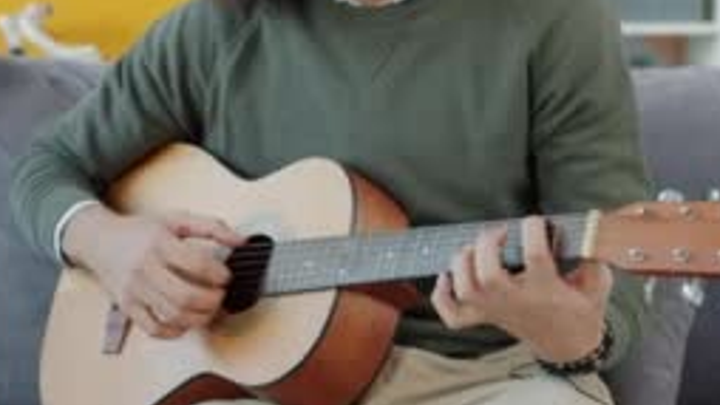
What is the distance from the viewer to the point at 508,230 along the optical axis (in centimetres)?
145

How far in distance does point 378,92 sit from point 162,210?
28 centimetres

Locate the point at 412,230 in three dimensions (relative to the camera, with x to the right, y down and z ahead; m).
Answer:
(0.05, 0.03, 1.60)

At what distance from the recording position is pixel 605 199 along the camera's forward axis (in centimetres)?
166

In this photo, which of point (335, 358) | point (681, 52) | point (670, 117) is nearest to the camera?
point (335, 358)

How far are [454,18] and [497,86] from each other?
87 millimetres

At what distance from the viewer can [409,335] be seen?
1751 millimetres

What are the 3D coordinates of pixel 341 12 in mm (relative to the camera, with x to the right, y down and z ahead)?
(-19, -196, 1817)

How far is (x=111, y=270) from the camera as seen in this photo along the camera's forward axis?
1.82 metres

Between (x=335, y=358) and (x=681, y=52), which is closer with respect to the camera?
(x=335, y=358)

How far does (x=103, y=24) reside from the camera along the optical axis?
12.4ft

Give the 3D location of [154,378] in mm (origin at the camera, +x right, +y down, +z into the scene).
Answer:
(-210, 179, 1798)

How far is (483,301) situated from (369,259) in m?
0.19

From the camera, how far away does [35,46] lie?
368 centimetres

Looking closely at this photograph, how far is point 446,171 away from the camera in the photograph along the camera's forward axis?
174 cm

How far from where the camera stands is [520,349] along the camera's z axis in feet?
5.67

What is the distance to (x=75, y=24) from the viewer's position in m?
3.77

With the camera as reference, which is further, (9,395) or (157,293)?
(9,395)

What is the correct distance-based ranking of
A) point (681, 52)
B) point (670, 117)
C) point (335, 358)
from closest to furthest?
point (335, 358) < point (670, 117) < point (681, 52)

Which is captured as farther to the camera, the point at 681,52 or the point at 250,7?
the point at 681,52

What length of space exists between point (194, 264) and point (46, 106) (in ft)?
1.61

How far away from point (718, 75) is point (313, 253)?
668 millimetres

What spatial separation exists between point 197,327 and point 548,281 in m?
0.45
